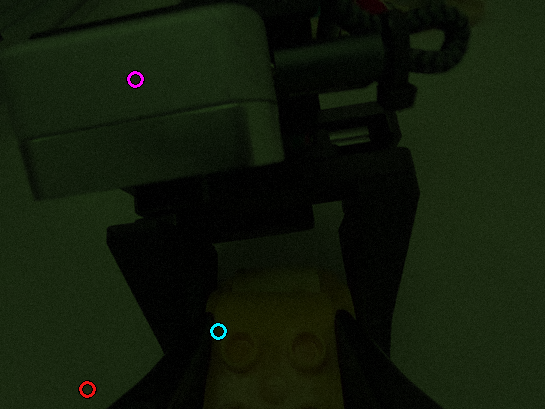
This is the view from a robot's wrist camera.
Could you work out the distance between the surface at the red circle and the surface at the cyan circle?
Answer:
9.5 cm
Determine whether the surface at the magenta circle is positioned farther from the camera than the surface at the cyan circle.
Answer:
no
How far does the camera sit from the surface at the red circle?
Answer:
The camera is 14.2 cm from the surface at the red circle.
